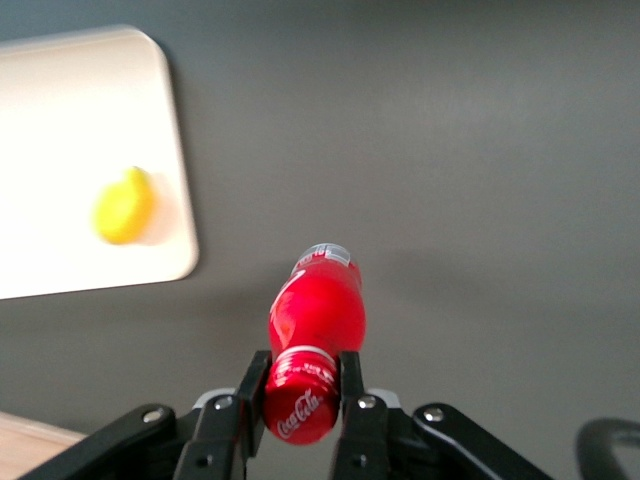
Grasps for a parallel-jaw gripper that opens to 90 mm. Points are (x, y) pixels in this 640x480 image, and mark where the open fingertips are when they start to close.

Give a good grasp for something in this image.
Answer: [[112, 179], [156, 237]]

